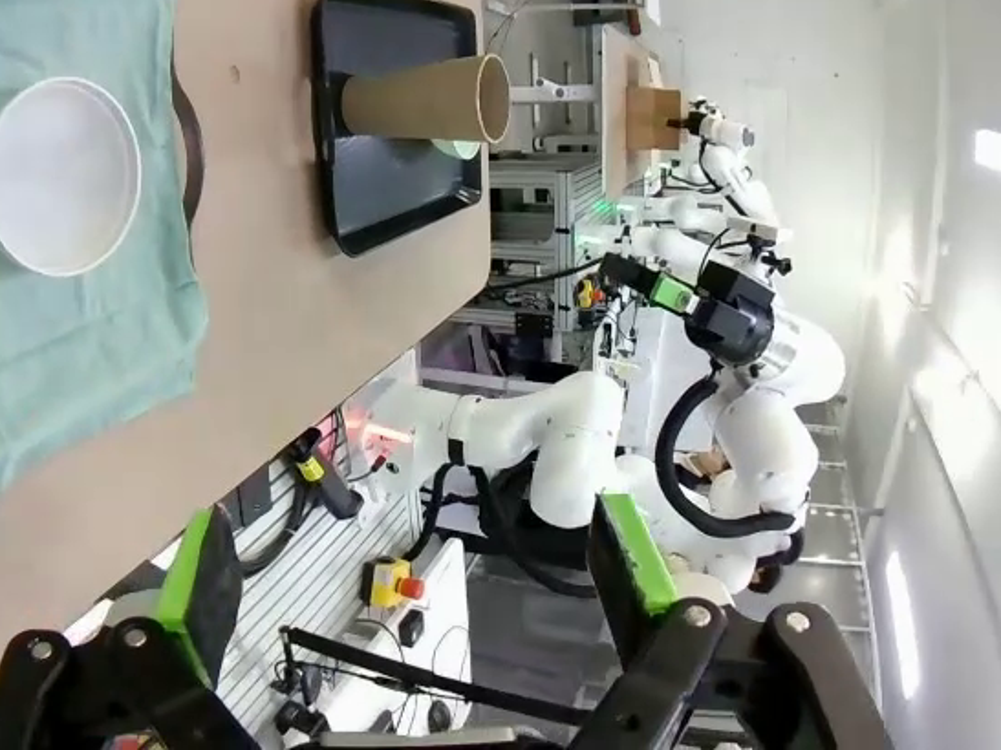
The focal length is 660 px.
> how wide the tan cup is?
0.07 m
> length the tan cup please
0.17 m
> Give me the direct distance from the white bowl at pixel x=61, y=154 to the tan cup at pixel x=456, y=99.
0.36 m
